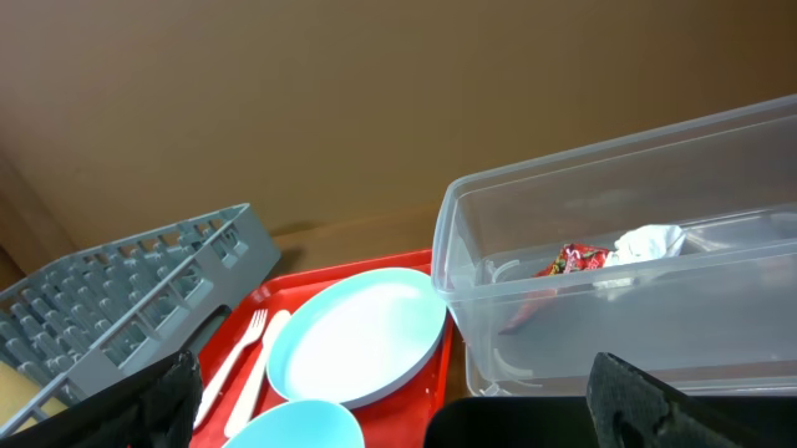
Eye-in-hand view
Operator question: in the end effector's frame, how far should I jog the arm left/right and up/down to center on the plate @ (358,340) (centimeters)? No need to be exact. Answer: 4 centimeters left / 20 centimeters down
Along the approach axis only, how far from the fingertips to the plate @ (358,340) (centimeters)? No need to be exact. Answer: about 24 centimeters
